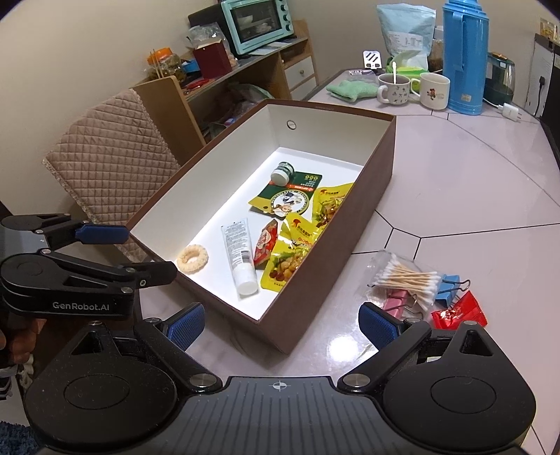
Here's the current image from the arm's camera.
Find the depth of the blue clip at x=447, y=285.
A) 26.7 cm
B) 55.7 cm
A) 26.7 cm
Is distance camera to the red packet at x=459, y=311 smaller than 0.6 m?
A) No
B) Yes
B) Yes
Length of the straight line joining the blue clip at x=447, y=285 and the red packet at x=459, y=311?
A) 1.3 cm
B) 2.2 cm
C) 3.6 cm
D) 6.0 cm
C) 3.6 cm
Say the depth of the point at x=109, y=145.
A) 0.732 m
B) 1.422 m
A) 0.732 m
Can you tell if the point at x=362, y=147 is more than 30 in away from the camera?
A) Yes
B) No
B) No
